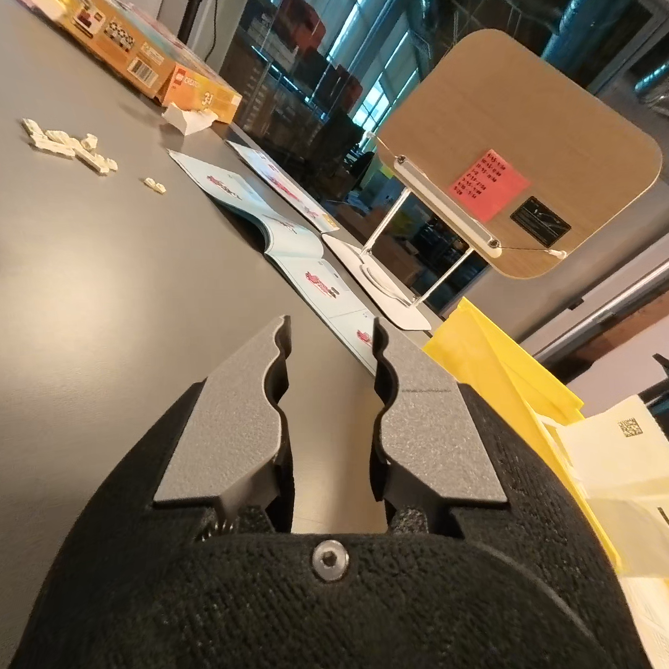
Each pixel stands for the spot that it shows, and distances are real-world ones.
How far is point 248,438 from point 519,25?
5.50 meters

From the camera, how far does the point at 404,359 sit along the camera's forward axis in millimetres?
104

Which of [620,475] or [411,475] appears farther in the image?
[620,475]

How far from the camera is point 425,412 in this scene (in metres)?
0.08

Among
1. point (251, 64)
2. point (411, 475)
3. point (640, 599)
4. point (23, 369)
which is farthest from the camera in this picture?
point (251, 64)

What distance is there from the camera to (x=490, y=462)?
6.9 centimetres

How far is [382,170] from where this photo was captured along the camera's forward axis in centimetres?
490.5

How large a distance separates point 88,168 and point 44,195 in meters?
0.07

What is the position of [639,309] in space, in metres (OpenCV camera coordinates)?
(2.235, -0.172, 2.276)

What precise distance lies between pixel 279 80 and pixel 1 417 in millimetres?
4466

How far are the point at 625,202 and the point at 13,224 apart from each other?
619 millimetres

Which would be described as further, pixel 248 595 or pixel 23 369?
pixel 23 369

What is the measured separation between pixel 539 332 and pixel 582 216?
3.92 meters

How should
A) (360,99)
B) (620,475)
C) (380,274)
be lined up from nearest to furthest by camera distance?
1. (620,475)
2. (380,274)
3. (360,99)

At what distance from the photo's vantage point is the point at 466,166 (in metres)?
0.47

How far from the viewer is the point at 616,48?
2.99 m

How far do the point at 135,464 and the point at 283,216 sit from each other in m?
0.47

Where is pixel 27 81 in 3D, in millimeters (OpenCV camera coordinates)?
(-278, -227, 288)

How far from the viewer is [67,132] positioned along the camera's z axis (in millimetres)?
272

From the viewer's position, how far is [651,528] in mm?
183

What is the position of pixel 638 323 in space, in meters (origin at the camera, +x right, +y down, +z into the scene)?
(2.258, -0.069, 2.300)

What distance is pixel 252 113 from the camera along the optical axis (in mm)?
3521
